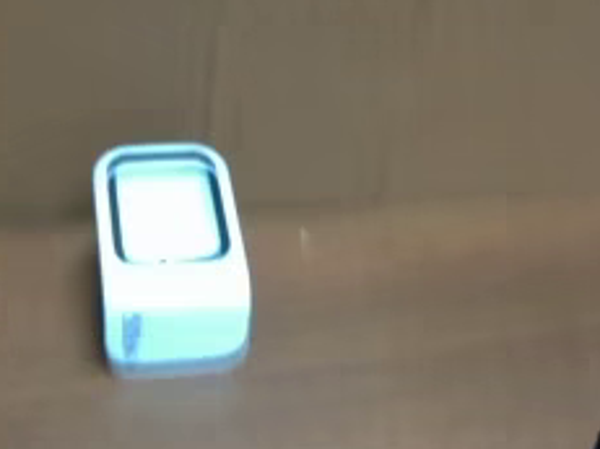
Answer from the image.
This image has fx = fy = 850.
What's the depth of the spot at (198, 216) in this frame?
53.1cm from the camera.
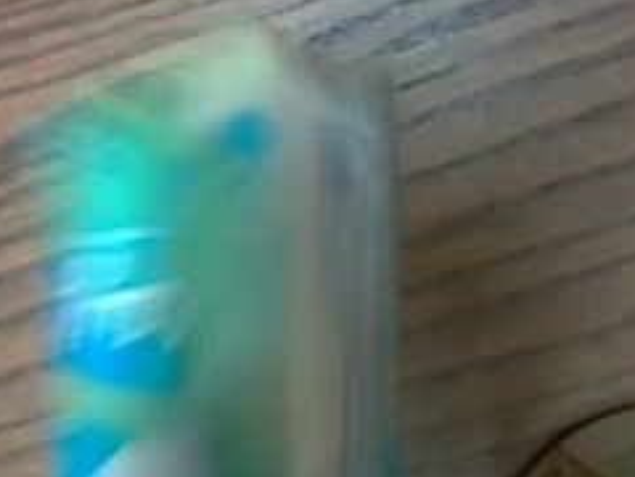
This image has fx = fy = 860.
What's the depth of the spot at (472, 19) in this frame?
17.1cm from the camera.
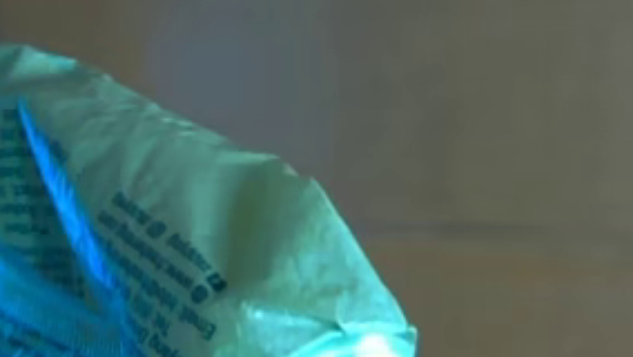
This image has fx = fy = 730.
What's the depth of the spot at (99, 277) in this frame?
8.5cm from the camera.
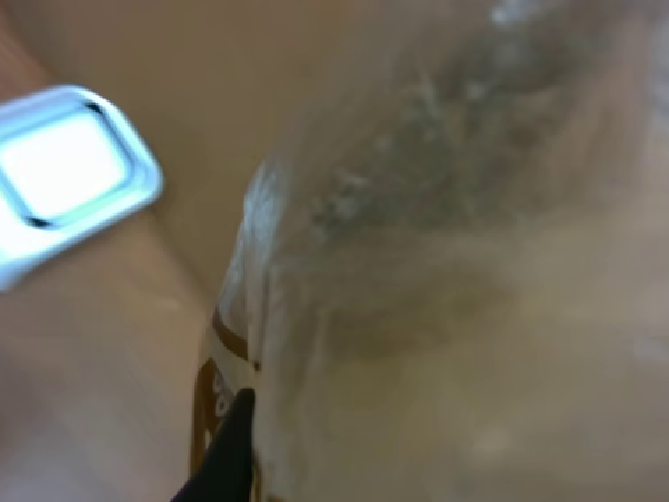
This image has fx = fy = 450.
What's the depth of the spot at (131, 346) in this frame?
33.8cm from the camera.
